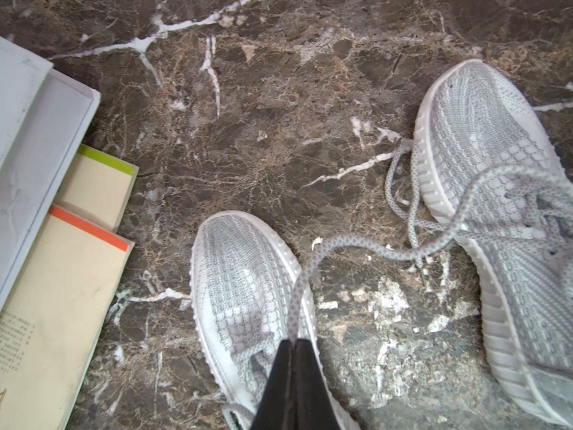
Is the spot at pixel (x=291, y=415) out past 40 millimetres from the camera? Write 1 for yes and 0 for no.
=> 1
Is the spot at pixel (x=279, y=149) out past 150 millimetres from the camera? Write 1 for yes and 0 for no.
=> 1
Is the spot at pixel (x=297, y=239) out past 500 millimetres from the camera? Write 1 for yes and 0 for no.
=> 0
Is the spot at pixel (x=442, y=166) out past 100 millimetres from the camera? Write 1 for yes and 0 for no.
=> 1
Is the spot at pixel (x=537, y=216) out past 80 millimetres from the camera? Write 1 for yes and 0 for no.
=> 1
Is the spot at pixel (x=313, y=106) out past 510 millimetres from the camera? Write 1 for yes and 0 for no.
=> 0
